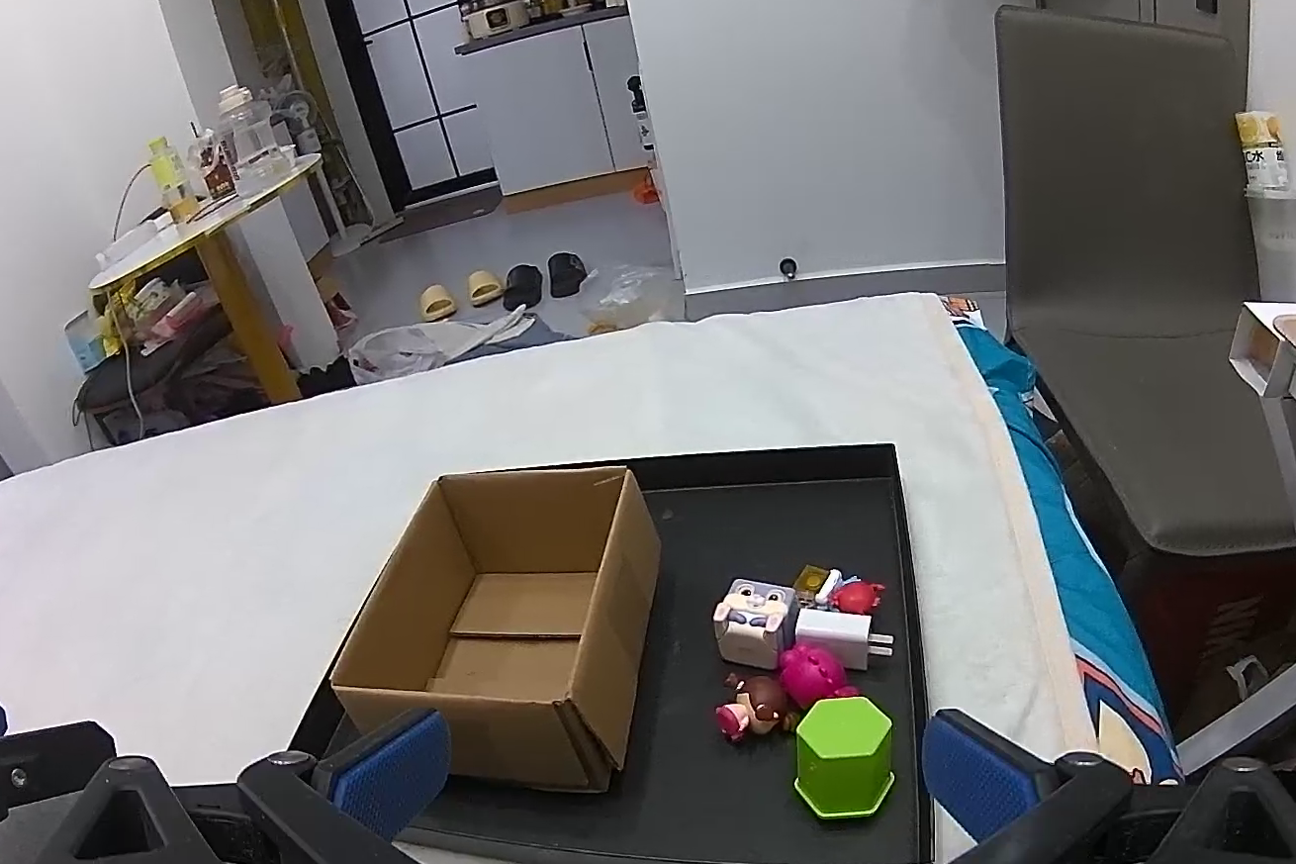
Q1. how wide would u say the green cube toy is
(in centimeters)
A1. 5.3 centimeters or so.

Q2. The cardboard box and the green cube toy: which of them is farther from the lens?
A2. The cardboard box is further away.

